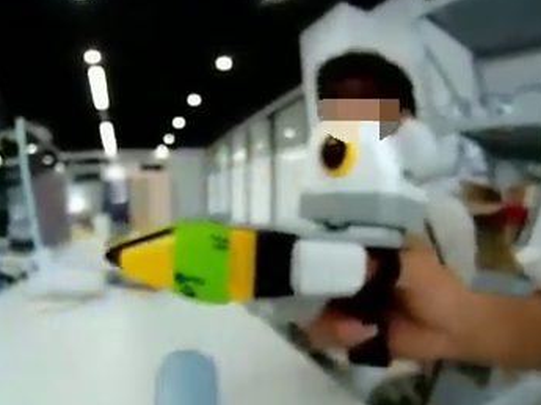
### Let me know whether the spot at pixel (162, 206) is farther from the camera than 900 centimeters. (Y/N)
N.

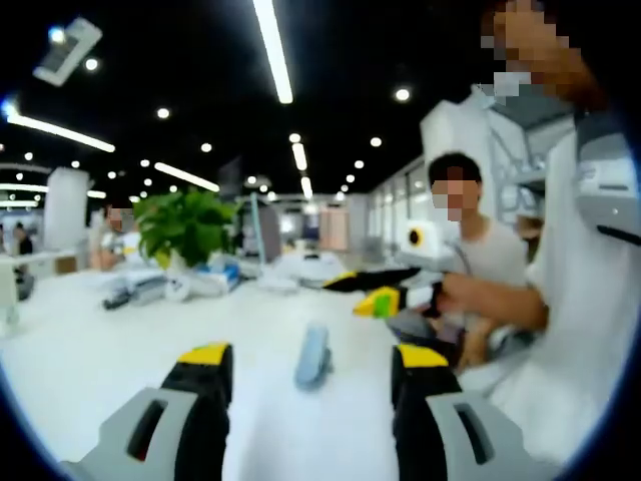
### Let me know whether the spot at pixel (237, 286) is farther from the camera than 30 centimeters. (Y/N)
Y.

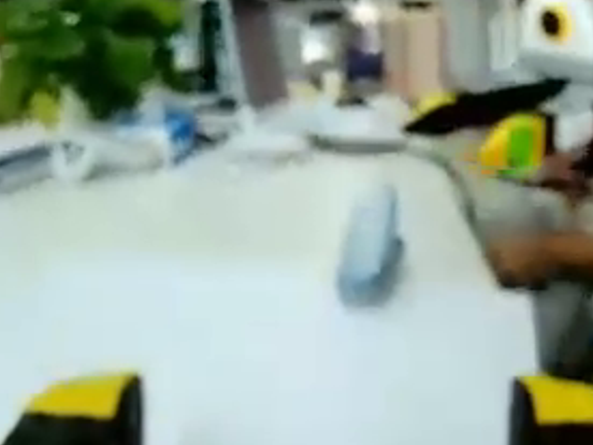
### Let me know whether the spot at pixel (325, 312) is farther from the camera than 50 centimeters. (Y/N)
N.

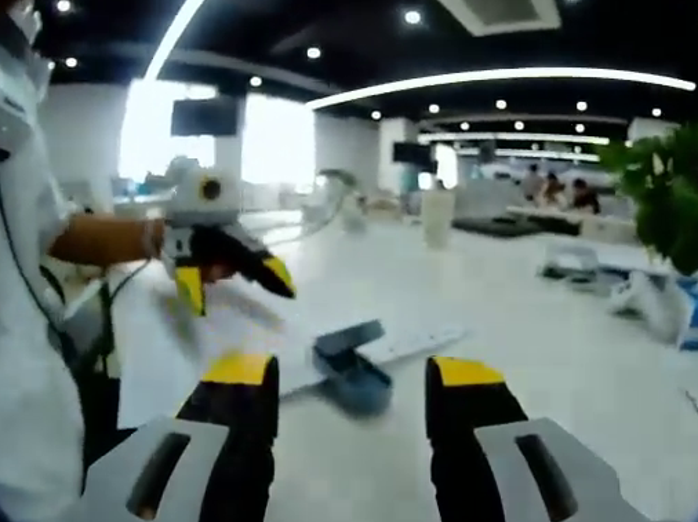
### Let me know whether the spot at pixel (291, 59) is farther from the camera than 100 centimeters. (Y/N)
Y.

